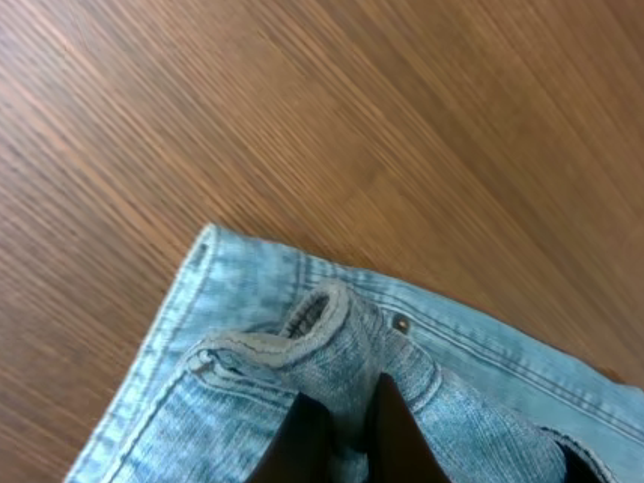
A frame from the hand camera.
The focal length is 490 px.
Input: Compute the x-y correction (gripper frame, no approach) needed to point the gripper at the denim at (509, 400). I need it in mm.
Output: You'd move 82 millimetres to the right and 124 millimetres down.
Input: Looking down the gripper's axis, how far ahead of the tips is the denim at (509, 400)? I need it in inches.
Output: About 4.7 inches, forward only.
